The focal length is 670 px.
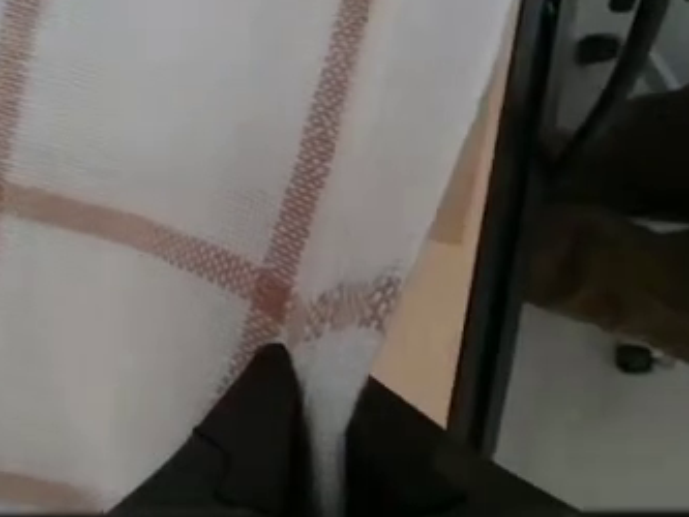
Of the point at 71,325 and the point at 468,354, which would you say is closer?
the point at 71,325

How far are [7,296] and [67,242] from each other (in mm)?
17

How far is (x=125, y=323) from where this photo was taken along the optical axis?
0.477 feet

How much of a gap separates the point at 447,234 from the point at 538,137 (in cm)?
4.2

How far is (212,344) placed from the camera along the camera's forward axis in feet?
0.490

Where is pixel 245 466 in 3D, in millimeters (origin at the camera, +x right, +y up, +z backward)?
(-10, -21, -66)

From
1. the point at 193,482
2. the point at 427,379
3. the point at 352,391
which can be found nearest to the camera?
the point at 193,482

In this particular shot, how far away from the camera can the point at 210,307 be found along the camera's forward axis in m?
0.150

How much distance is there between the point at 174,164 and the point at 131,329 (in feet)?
0.126

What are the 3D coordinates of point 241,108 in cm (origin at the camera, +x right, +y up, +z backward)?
(-2.3, 3.4, -14.9)

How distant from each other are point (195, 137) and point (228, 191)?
0.014 meters

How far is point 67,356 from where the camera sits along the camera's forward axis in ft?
0.462

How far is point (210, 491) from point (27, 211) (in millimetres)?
97

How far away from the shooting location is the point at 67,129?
13.4cm

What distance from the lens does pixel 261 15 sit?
0.149m

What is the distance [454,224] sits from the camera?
19.5cm

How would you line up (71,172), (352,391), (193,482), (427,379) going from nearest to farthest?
(193,482), (352,391), (71,172), (427,379)

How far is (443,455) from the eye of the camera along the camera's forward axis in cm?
7.1

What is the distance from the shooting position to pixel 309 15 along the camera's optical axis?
0.150 meters

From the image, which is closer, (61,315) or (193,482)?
(193,482)

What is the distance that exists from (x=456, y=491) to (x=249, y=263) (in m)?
0.094

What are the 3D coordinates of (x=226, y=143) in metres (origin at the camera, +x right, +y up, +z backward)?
(-0.027, 0.026, -0.149)

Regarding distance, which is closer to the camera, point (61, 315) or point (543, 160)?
point (61, 315)
